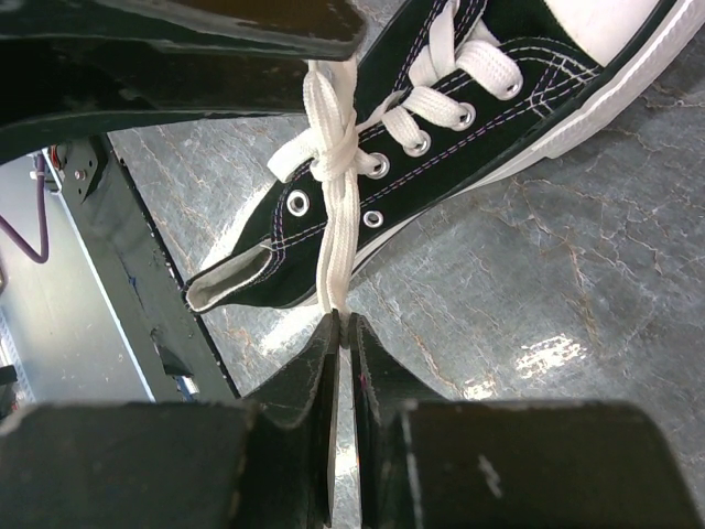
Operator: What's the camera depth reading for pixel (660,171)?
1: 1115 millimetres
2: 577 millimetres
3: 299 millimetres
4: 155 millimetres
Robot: 4
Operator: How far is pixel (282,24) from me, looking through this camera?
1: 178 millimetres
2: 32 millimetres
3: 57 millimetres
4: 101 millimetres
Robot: 4
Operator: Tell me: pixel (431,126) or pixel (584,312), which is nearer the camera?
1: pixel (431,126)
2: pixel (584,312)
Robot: 1
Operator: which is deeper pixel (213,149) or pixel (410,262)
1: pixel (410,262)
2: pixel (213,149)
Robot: 2
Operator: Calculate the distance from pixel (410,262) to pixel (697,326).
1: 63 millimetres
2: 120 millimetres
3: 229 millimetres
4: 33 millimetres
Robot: 2
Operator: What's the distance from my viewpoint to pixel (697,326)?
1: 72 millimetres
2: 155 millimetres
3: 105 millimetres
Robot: 2
